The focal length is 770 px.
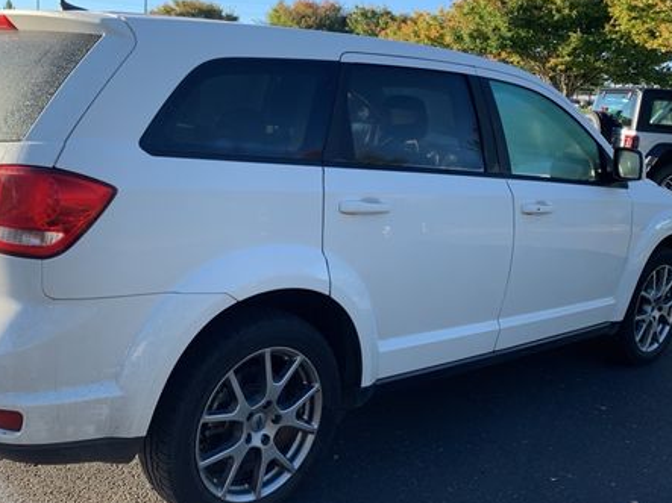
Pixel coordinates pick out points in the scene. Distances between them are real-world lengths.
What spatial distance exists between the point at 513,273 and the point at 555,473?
89cm

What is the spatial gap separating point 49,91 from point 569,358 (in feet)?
12.2

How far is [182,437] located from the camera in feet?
8.28

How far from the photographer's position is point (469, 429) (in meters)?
3.80

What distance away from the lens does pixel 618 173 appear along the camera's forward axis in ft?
13.6

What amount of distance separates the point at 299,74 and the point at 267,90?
0.16 m

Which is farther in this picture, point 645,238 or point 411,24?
point 411,24

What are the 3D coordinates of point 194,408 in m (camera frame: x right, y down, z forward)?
(-0.46, 0.51, 2.53)

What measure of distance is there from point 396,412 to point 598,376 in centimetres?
147

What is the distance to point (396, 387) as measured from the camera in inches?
128

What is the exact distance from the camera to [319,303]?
2.89 m

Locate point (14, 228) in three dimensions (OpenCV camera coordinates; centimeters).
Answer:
(-94, -7, 219)

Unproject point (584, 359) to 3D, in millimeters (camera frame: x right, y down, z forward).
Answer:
(1564, 679, 4958)

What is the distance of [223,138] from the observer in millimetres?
2596

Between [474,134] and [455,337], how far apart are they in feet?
3.01

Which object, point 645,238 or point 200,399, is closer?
point 200,399

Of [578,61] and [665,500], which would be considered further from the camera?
[578,61]

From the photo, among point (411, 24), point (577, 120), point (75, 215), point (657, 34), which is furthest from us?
point (411, 24)

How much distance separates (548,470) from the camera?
136 inches

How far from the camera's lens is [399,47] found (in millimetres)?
3243

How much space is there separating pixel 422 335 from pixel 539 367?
174 centimetres

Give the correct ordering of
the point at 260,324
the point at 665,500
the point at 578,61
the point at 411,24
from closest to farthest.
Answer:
the point at 260,324 → the point at 665,500 → the point at 578,61 → the point at 411,24

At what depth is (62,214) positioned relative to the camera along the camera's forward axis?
220 cm
